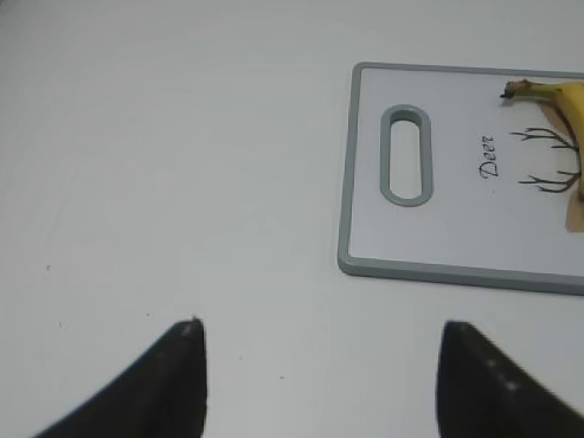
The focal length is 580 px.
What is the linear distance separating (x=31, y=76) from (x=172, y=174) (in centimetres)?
19.8

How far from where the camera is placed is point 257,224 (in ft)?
1.409

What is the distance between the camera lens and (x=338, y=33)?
579mm

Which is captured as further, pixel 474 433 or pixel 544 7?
pixel 544 7

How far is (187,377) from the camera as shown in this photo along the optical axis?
0.105 metres

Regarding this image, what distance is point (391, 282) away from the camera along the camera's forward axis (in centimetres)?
39.3

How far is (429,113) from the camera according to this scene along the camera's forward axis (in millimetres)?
493

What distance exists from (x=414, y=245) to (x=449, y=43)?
25.3 cm

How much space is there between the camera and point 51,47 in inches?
22.83

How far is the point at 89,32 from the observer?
0.595 metres

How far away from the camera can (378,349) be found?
36.2cm

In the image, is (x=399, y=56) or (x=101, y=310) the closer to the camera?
(x=101, y=310)

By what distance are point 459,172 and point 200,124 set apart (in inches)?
8.62

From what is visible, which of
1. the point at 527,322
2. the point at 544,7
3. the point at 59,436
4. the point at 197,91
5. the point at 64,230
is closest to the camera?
the point at 59,436

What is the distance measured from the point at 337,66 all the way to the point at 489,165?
17.7cm

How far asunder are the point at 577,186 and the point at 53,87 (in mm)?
456

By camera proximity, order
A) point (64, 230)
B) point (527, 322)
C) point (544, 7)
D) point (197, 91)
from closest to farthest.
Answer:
point (527, 322) < point (64, 230) < point (197, 91) < point (544, 7)

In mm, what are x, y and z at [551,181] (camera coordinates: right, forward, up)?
(197, 437, 28)

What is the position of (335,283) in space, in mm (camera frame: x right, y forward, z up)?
(30, 394, -44)

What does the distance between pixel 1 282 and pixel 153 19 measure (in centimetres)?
32.4

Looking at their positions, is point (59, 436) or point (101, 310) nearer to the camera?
point (59, 436)

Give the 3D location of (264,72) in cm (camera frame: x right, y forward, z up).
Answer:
(-2.5, 54.3, 13.7)

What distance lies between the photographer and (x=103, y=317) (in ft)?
1.266
